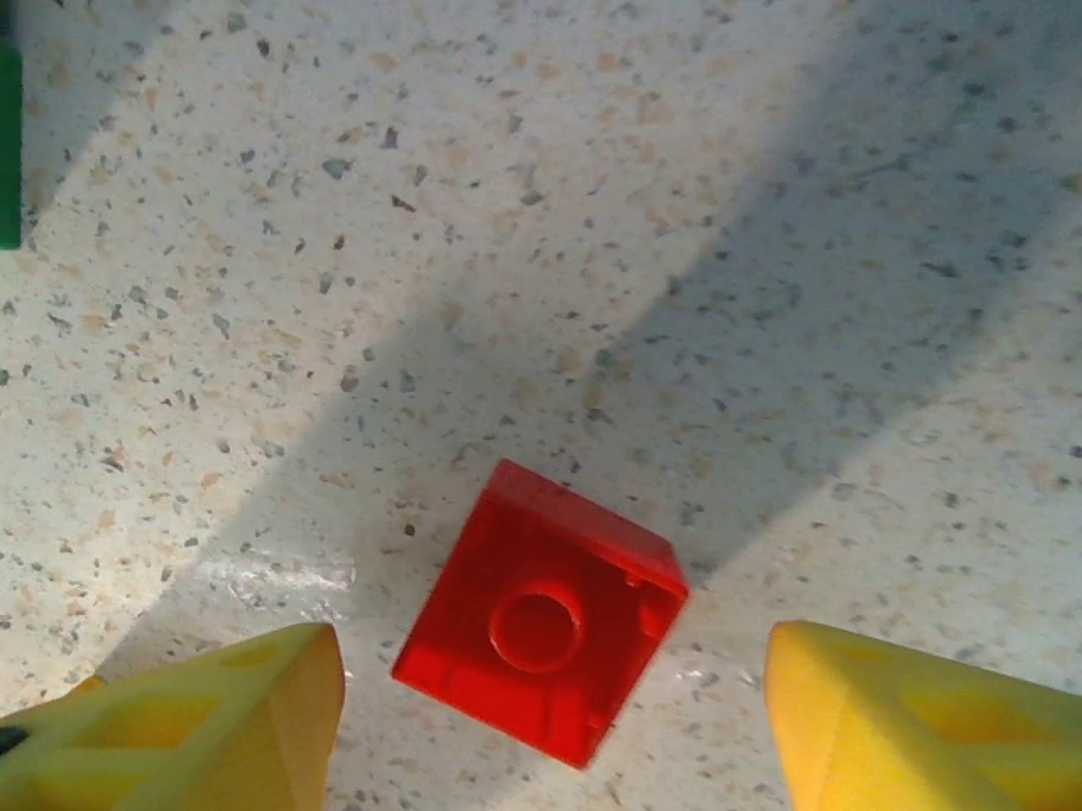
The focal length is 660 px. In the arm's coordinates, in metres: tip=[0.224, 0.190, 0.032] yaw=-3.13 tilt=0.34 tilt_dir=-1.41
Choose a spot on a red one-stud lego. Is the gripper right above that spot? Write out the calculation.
Red one-stud lego: pixel (541, 612)
Going straight down, the gripper lands at: (553, 656)
Gap right in the image ~ -0.002 m
Gap up in the image ~ 0.006 m
Image right, in the arm's axes = (cos(yaw), sin(yaw)) = (cos(-3.13), sin(-3.13)) = (-1.000, -0.012)
Image up, in the arm's axes = (-sin(yaw), cos(yaw)) = (0.012, -1.000)
Move = gap right * image right + gap up * image up = -0.002 * (-1.000, -0.012) + 0.006 * (0.012, -1.000) = (0.002, -0.006) m
Target = tip + move = (0.224, 0.190) + (0.002, -0.006) = (0.226, 0.184) m
Length of the move = sqrt(0.002**2 + (-0.006)**2) = 0.006 m
Lined up (within 0.02 m)? 0.006 < 0.02, so yes
